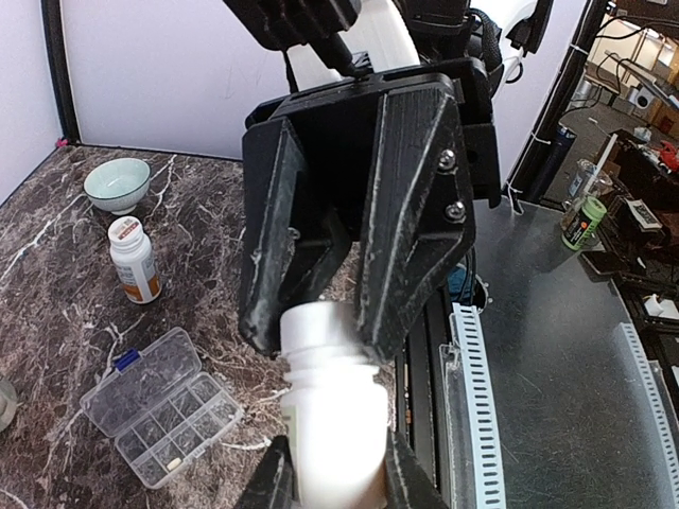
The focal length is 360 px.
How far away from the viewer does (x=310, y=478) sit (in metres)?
0.07

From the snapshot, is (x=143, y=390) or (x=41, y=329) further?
(x=41, y=329)

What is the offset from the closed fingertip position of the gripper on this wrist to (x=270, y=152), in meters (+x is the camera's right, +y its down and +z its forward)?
(-0.023, -0.089, 0.027)

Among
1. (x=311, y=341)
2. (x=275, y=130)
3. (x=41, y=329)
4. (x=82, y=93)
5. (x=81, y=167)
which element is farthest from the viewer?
(x=82, y=93)

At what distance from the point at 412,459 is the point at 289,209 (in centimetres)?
8.4

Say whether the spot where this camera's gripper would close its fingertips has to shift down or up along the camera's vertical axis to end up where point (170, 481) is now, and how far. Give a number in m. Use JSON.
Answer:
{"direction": "down", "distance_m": 0.163}

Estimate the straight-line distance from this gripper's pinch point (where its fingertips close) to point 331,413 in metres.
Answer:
0.02

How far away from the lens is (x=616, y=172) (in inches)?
104.08

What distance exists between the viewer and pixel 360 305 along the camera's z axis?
84mm

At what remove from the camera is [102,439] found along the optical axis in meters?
0.29

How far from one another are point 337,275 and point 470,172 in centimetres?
36.6

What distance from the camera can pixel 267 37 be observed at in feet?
0.33

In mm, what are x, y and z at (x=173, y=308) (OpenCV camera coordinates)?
(-194, 64, 418)

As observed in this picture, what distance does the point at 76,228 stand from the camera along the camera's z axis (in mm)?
476

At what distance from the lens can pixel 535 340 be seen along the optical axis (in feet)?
1.53

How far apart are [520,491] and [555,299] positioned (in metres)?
0.34

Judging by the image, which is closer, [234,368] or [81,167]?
[234,368]

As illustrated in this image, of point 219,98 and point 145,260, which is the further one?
point 219,98

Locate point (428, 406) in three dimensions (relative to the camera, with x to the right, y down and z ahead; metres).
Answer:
(0.111, 0.172, 0.382)

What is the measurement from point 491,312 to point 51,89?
95.9 cm

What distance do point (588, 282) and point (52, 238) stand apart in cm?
94.2

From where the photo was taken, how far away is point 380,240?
0.290 ft

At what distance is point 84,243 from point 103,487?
0.35 metres

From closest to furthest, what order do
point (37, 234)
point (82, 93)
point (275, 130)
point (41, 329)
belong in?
point (275, 130) → point (41, 329) → point (37, 234) → point (82, 93)

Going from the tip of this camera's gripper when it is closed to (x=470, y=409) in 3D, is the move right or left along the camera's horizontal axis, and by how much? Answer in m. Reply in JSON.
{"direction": "right", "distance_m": 0.162}

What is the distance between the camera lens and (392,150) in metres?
0.10

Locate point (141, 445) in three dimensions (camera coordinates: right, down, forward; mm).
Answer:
(-190, 191, 297)
